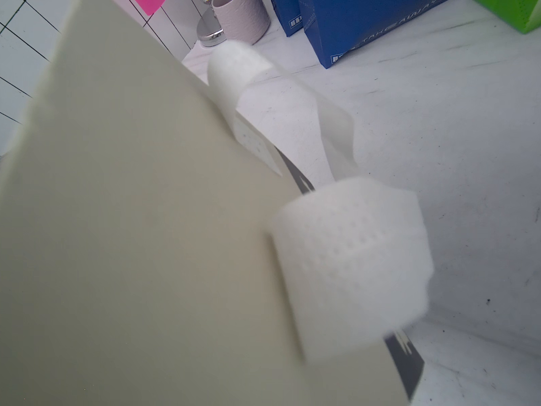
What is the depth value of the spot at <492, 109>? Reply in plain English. The spot at <492, 109> has a depth from the camera of 10.6 in.
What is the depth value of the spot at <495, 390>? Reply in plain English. The spot at <495, 390> has a depth from the camera of 7.5 in.
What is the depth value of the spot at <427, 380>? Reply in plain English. The spot at <427, 380> has a depth from the camera of 8.1 in.
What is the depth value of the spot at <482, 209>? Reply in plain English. The spot at <482, 209> has a depth from the camera of 9.4 in.
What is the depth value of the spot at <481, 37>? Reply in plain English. The spot at <481, 37> has a depth from the camera of 12.1 in.
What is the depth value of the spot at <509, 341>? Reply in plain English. The spot at <509, 341> has a depth from the camera of 7.8 in.
